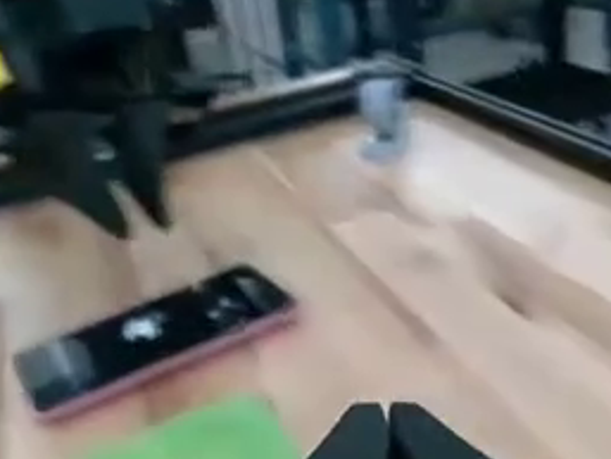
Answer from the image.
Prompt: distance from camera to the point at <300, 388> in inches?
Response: approx. 14.7 in

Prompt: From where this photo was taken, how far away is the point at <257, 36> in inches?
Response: approx. 155.9 in

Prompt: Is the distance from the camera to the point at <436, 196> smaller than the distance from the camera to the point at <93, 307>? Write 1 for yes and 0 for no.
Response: 0

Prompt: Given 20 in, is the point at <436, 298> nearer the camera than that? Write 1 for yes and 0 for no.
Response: 1

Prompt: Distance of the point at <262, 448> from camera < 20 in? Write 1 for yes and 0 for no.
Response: 1

